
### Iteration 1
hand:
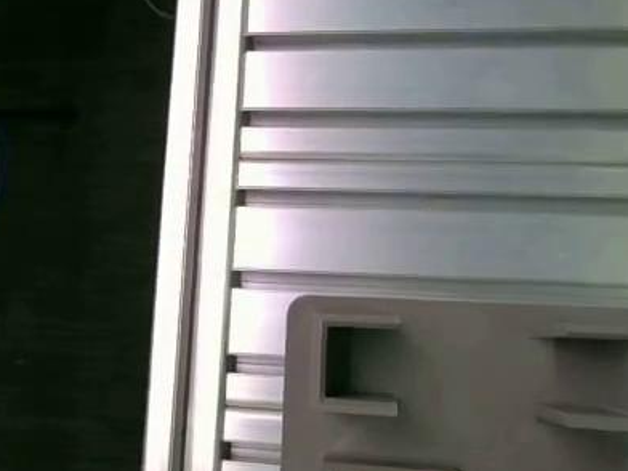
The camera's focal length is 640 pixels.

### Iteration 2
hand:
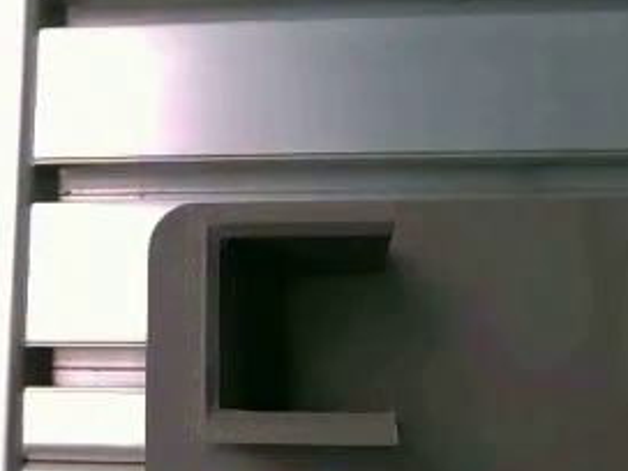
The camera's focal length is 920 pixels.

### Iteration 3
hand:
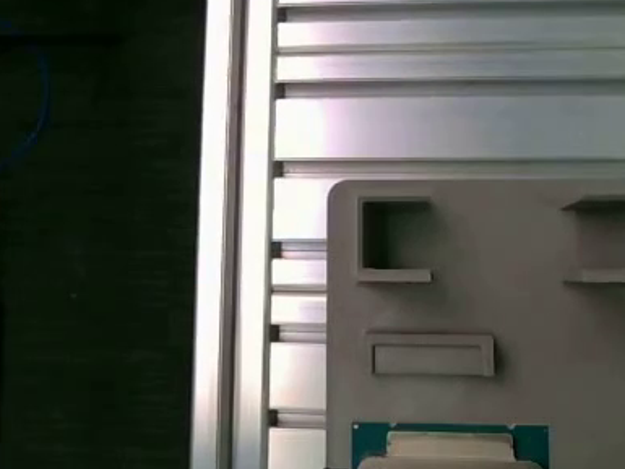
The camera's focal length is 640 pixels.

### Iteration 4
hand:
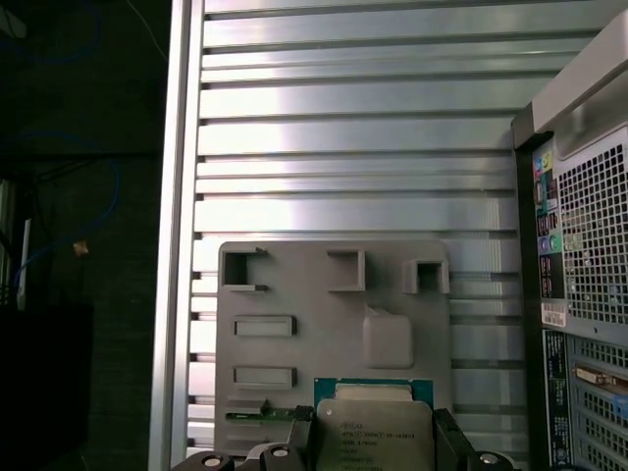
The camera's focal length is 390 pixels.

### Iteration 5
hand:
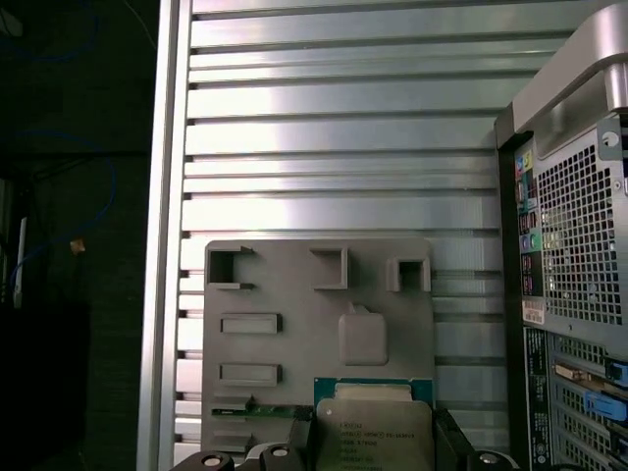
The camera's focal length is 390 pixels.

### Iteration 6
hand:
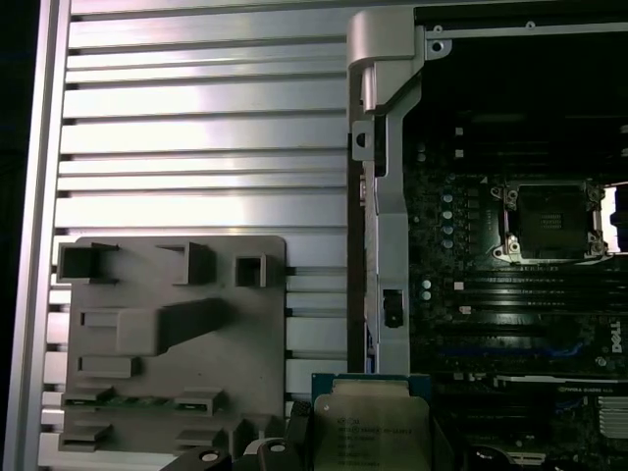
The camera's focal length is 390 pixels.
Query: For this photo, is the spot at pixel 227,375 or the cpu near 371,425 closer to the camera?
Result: The cpu near 371,425.
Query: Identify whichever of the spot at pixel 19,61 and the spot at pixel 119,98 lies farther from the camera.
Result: The spot at pixel 19,61.
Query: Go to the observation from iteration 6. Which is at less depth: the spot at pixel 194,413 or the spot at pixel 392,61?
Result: The spot at pixel 392,61.
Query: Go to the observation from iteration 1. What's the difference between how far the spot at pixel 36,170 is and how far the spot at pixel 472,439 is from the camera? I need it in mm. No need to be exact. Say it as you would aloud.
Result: Eight hundred thirty-eight millimetres.
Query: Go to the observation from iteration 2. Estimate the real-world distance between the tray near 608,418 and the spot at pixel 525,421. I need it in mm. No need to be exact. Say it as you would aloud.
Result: Sixteen millimetres.
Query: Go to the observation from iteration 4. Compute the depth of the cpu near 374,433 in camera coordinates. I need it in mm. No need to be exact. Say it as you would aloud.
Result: One hundred twenty-six millimetres.
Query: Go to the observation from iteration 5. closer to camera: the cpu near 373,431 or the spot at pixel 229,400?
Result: The cpu near 373,431.
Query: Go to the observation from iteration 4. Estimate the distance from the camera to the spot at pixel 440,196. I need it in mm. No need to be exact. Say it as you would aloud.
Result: Three hundred seventy-two millimetres.
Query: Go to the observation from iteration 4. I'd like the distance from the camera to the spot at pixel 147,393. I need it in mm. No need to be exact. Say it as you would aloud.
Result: One thousand one hundred ninety-three millimetres.
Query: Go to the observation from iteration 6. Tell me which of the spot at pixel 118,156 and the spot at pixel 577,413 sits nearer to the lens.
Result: The spot at pixel 577,413.
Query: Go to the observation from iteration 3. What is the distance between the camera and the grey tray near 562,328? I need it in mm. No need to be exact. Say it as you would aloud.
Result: Two hundred eighty-eight millimetres.
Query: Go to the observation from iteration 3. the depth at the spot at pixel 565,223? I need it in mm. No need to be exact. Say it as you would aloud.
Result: Two hundred ninety millimetres.
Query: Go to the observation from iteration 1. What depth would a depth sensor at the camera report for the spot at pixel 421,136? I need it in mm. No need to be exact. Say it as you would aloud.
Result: Three hundred five millimetres.
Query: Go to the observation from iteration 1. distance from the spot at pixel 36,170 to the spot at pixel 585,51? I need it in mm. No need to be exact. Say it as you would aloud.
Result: One thousand thirty-four millimetres.
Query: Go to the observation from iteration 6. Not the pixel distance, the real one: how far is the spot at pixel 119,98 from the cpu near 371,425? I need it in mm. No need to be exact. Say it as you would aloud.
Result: Four hundred twenty-three millimetres.
